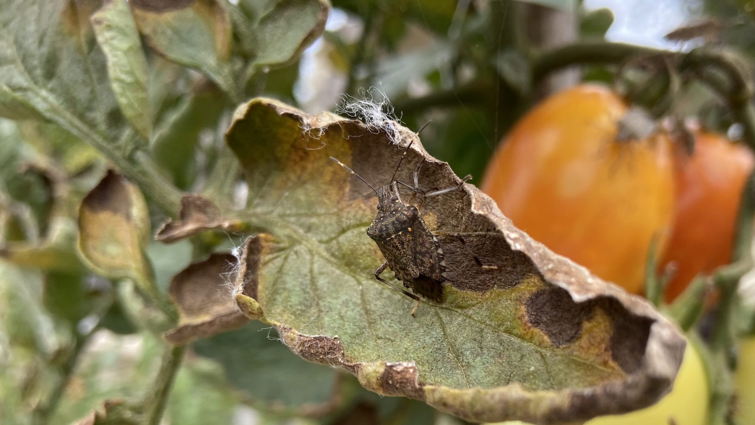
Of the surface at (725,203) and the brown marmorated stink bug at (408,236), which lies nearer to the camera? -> brown marmorated stink bug at (408,236)
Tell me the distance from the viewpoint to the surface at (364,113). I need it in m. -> 0.144
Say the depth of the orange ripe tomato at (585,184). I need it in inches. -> 8.6
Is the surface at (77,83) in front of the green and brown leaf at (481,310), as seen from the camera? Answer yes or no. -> no
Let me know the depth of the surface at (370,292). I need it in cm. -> 14.3
